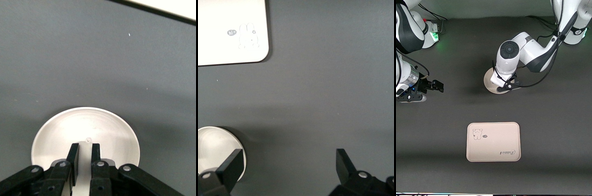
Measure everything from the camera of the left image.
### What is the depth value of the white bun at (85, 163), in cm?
Depth: 14.9 cm.

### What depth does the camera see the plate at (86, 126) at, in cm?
Approximately 29.9 cm.

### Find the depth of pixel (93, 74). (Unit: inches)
Depth: 11.2 in.

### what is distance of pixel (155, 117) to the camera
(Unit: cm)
That's 30.9 cm.

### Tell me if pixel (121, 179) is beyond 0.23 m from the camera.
No

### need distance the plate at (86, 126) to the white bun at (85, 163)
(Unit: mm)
Best guess: 151 mm.

